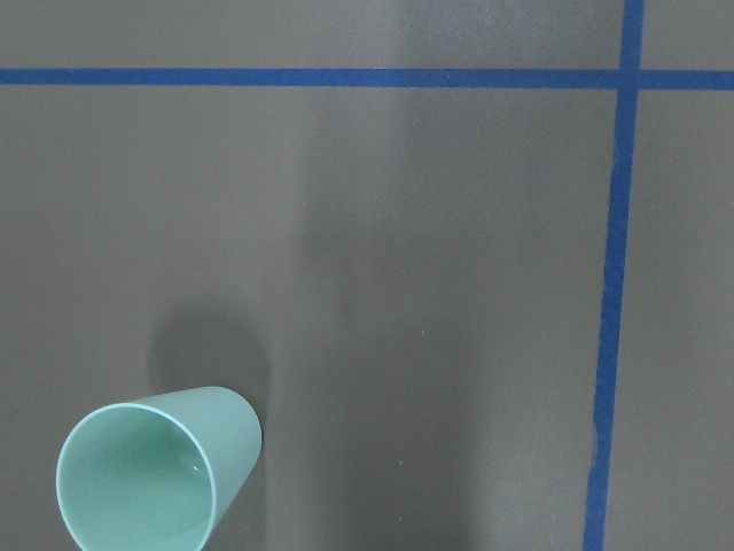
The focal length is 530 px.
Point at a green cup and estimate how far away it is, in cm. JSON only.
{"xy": [154, 467], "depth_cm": 29.7}
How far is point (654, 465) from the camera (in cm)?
27.6
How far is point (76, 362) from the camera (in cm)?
33.0
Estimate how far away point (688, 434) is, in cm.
27.3
